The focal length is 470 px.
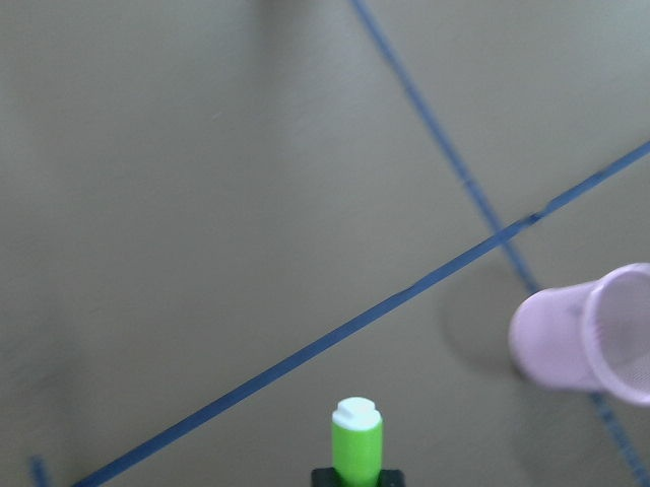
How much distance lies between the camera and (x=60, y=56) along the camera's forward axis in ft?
1.31

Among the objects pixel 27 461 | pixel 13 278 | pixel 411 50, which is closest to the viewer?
pixel 27 461

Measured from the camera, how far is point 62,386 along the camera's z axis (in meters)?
0.34

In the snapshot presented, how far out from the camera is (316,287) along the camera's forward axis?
1.275 ft

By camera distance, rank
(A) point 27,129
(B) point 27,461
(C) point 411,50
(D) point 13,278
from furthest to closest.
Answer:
1. (C) point 411,50
2. (A) point 27,129
3. (D) point 13,278
4. (B) point 27,461

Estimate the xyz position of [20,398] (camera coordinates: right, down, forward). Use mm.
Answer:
(-220, 110, 339)

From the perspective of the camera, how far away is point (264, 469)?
35.2 centimetres

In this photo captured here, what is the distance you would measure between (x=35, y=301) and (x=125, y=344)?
0.07m

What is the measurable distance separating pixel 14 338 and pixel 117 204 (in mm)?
123

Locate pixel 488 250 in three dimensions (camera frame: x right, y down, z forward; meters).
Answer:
(0.144, 0.003, 0.418)

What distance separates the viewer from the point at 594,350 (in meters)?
0.31

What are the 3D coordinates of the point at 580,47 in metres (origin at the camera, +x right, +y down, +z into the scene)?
(0.262, -0.205, 0.483)

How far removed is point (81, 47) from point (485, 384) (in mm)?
446

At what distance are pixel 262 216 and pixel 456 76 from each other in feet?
0.77

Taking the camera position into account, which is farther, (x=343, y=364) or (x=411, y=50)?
(x=411, y=50)

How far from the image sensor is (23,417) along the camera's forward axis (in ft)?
1.10

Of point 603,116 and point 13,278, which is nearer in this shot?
point 13,278

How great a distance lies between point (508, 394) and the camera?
392 mm

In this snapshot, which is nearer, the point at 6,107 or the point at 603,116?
the point at 6,107

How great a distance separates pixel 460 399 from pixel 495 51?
333 millimetres

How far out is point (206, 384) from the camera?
1.180ft

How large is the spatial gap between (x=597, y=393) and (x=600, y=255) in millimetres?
123

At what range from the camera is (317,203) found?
15.93 inches
